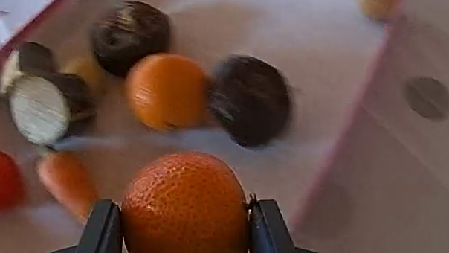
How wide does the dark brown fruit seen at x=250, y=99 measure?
4 centimetres
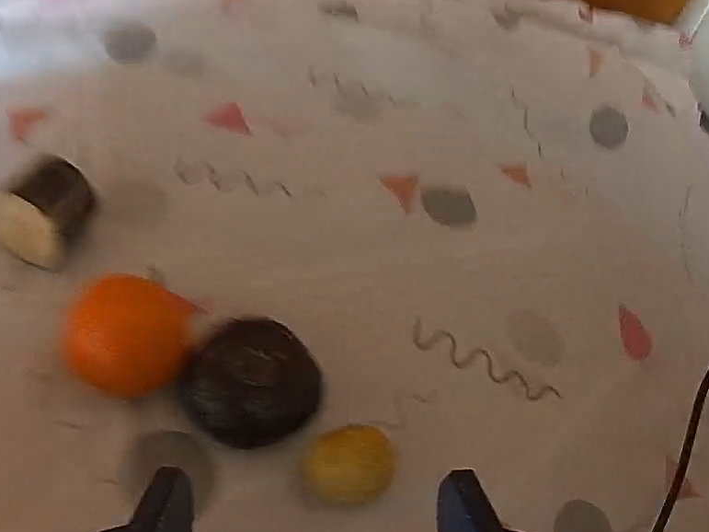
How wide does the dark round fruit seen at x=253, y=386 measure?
4 centimetres
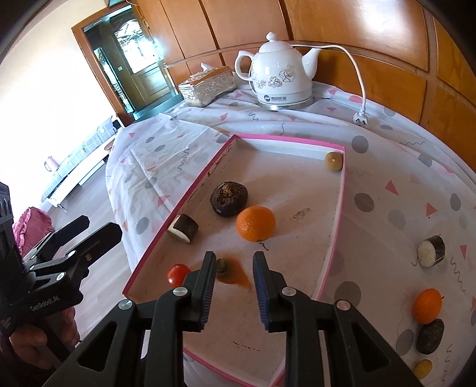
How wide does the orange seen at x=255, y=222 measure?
4 centimetres
